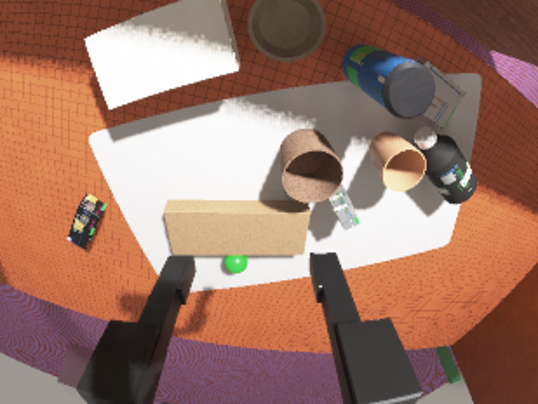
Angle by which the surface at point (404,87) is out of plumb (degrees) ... 90 degrees
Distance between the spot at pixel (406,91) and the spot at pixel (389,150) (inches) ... 5.1 in
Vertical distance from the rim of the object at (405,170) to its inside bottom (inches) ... 2.6 in
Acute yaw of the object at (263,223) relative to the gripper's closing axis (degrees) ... 4 degrees
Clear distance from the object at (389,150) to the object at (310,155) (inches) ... 2.0 in
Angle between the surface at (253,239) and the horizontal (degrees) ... 0 degrees
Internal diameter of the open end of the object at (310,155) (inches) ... 2.8 in
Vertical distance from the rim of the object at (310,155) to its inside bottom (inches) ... 2.6 in
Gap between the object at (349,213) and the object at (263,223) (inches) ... 1.3 in
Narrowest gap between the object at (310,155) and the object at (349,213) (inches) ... 0.9 in
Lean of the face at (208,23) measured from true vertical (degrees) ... 90 degrees
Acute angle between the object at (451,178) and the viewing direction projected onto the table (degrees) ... 44 degrees
